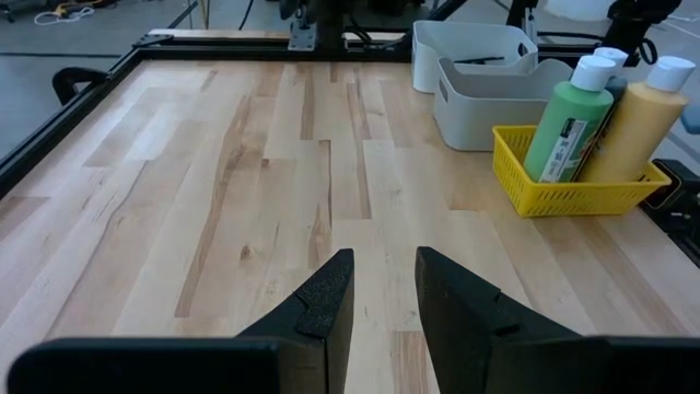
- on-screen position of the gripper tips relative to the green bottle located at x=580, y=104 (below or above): Below.
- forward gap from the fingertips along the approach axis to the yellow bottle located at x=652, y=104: 22.6 centimeters.
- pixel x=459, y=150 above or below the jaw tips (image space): Above.
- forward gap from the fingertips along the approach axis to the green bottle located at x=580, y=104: 22.0 centimeters.
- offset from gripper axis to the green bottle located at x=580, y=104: 18.7 centimeters to the right; 3.0 centimeters up.
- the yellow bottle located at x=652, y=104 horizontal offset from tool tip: 25.5 centimeters to the right.
